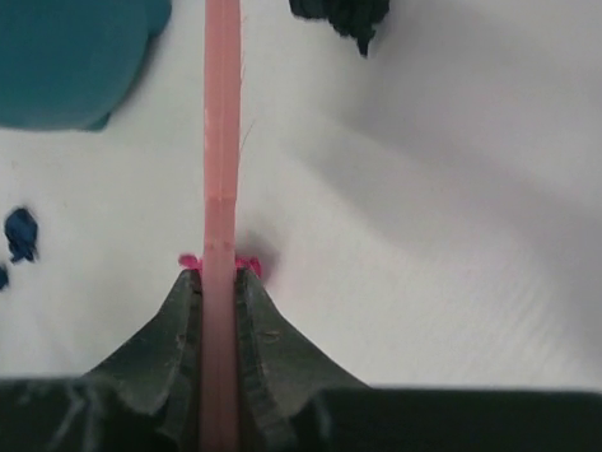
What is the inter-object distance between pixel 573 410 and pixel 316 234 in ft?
1.007

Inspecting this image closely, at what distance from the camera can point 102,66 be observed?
404mm

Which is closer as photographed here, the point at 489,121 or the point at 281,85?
the point at 489,121

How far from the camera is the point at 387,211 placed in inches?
12.36

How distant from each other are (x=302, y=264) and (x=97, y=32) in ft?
0.742

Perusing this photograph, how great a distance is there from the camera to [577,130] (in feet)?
0.852

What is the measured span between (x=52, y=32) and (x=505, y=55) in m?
0.286

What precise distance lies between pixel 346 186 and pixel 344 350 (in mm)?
96

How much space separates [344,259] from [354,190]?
0.041m

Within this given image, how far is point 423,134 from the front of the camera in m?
0.303

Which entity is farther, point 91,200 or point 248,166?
point 91,200

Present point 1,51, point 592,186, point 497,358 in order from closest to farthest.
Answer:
point 592,186, point 497,358, point 1,51

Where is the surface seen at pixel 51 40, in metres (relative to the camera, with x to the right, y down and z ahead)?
(-0.174, -0.130, 0.359)

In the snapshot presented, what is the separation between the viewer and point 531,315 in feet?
0.885

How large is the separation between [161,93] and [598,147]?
31.3 centimetres

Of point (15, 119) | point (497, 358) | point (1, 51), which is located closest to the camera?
point (497, 358)

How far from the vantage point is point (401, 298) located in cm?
30.9

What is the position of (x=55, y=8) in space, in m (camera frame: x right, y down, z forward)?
(-0.167, -0.149, 0.351)

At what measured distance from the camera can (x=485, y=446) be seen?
34 mm

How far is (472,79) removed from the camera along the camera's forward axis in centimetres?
28.7

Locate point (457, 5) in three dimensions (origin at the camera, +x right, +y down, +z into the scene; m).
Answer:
(0.079, -0.114, 0.293)

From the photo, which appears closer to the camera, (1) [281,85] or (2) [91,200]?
(1) [281,85]

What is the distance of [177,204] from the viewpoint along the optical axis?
16.61 inches
